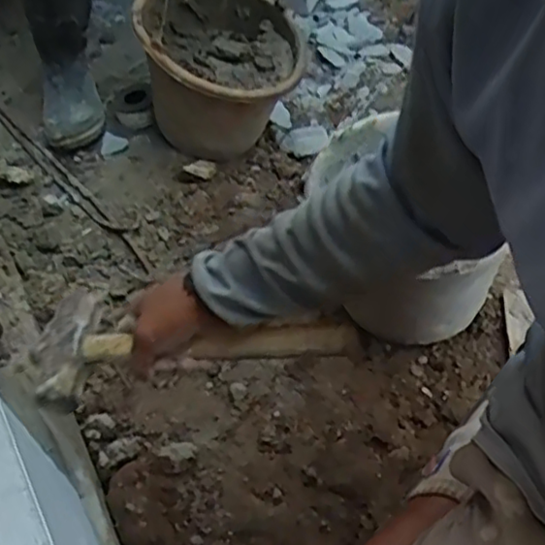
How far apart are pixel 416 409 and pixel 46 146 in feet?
2.705

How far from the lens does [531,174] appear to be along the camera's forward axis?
0.278 meters

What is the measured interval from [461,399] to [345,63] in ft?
2.487

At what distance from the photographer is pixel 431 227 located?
47.4cm

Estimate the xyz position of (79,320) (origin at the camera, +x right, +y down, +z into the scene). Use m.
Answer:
(-0.173, 0.043, 0.606)

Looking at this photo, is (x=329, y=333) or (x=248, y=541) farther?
(x=248, y=541)

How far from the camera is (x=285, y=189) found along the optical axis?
3.651 ft

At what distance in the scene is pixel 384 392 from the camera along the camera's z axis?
0.804 metres

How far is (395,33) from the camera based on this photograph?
137.7 centimetres

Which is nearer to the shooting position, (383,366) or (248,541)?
(248,541)

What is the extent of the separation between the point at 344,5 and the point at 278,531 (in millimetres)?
1133

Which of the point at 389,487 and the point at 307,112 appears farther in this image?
the point at 307,112

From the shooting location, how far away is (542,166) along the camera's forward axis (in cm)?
26.9

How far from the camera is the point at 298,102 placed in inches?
50.41

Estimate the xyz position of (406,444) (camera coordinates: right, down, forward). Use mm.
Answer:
(153, 197, 758)

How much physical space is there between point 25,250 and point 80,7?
47.5 cm

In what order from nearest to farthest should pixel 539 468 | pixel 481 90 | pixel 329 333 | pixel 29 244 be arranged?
pixel 481 90 < pixel 539 468 < pixel 329 333 < pixel 29 244

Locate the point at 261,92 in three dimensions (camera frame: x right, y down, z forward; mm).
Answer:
(-17, -273, 1035)

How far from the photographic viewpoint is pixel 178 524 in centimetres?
75.6

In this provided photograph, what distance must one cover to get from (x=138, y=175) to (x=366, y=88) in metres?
0.450

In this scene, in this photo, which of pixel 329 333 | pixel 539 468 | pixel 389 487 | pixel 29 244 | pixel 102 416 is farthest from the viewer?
pixel 29 244

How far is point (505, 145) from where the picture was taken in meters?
0.288

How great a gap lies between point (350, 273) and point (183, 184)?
2.192ft
